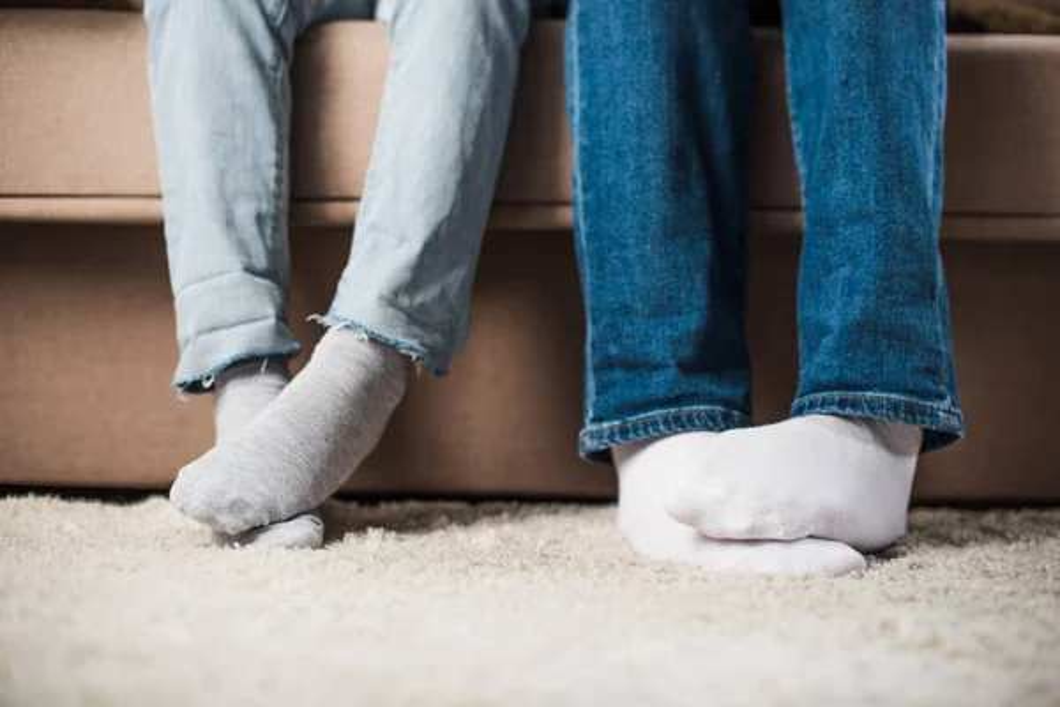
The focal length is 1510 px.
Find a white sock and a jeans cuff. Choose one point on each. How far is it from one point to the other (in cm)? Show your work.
White sock: at (801, 481), depth ≈ 108.2 cm
Jeans cuff: at (889, 410), depth ≈ 112.5 cm
Difference across the image ≈ 8.8 cm
Depth difference = 112.5 - 108.2 = 4.3 cm
Distance = √(difference across the image² + depth difference²) = √(8.8² + 4.3²) = 9.8 cm
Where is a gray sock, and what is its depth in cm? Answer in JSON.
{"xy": [299, 439], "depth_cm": 115.5}
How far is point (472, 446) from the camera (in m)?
1.446
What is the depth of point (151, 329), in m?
1.449
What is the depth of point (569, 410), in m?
1.445
